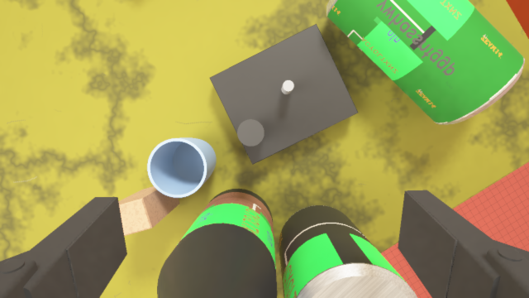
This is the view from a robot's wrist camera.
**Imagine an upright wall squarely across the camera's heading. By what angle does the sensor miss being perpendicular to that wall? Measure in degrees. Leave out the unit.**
4

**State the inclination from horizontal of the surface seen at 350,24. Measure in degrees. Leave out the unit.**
74

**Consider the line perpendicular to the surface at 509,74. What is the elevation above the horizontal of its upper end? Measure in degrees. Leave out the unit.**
82

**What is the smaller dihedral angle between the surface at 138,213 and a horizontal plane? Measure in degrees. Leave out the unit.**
0

